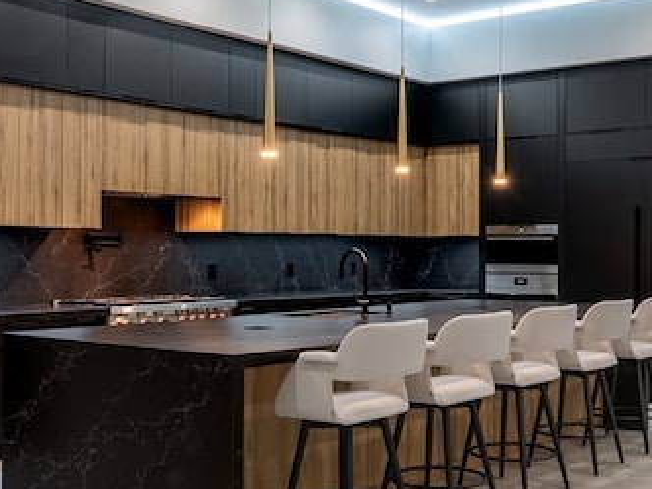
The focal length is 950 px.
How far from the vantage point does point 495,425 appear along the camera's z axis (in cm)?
554

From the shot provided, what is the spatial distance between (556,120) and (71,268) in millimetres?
4369

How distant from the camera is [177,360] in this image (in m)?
3.54

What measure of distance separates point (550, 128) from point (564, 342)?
3970mm

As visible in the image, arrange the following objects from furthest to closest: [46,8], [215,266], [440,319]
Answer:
[215,266]
[46,8]
[440,319]

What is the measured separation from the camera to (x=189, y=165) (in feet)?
22.8

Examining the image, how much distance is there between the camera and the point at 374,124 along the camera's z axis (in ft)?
28.4

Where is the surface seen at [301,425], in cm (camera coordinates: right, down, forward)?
(-10, 75, 395)

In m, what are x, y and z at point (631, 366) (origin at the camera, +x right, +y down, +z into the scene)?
(2.06, 0.82, 6.36)

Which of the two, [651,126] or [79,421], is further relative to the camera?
[651,126]

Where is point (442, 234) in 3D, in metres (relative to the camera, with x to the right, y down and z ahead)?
(1.13, -0.09, 9.11)

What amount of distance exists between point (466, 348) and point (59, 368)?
5.68 ft

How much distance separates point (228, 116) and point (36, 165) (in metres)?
1.77

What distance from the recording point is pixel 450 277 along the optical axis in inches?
374

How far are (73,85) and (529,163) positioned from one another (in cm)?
420

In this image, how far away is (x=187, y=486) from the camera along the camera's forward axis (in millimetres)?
3513

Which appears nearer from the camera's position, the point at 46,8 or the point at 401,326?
the point at 401,326

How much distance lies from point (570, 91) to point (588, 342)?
140 inches

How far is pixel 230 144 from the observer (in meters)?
7.30

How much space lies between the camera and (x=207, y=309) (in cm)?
676

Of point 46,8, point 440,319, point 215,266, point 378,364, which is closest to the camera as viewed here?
point 378,364

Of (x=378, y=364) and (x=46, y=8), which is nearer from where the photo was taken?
(x=378, y=364)

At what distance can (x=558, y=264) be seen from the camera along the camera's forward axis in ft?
27.2
